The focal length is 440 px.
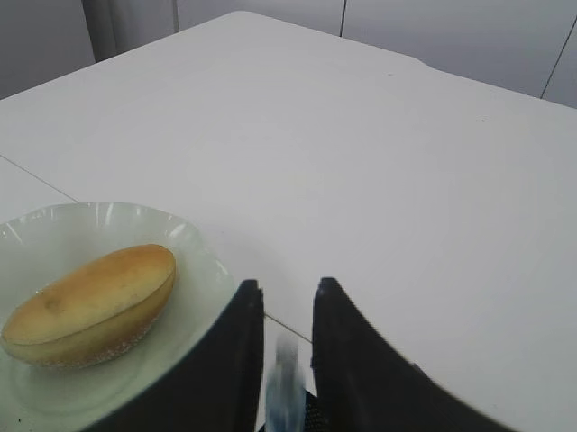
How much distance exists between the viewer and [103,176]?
1.705 feet

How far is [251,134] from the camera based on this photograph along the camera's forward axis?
0.612 metres

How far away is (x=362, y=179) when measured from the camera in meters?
0.540

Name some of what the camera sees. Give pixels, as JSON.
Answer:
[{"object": "blurred pale strip", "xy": [281, 391]}]

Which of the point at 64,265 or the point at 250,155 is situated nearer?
the point at 64,265

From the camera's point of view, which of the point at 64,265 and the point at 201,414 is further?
the point at 64,265

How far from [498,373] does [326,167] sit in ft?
0.977

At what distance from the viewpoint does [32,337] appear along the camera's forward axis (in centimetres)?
28.0

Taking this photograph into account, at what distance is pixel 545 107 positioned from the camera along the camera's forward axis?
2.345 feet

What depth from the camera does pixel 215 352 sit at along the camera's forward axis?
8.1 centimetres

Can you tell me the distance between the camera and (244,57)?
0.834m

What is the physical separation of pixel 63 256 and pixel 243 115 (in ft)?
1.146

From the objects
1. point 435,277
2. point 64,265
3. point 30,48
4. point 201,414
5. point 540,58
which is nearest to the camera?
point 201,414

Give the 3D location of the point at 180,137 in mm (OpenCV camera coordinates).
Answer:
(-149, -83, 599)

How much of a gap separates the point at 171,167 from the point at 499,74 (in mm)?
634

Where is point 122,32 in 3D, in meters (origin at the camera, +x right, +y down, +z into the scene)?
(-0.551, -0.544, 1.457)

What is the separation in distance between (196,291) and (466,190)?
0.349 meters

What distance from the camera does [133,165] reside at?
1.774ft
